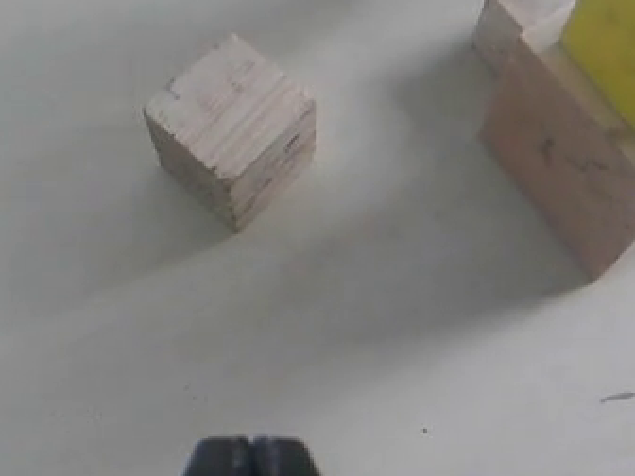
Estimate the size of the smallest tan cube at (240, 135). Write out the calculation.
True span ≈ 6.4 cm
Edge pixels: (180, 75), (287, 182)
Apparent span = √((287 - 180)² + (182 - 75)²) = 151 px
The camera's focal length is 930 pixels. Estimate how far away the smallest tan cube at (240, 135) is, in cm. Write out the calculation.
Distance = focal length · true span / apparent span = 930 · 6.4 / 151 = 39.4 cm
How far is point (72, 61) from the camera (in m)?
0.435
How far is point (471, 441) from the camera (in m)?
0.365
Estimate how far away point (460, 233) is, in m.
0.395
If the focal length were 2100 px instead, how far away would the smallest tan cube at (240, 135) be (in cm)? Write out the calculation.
Distance = focal length · true span / apparent span = 2100 · 6.4 / 151 = 89.0 cm
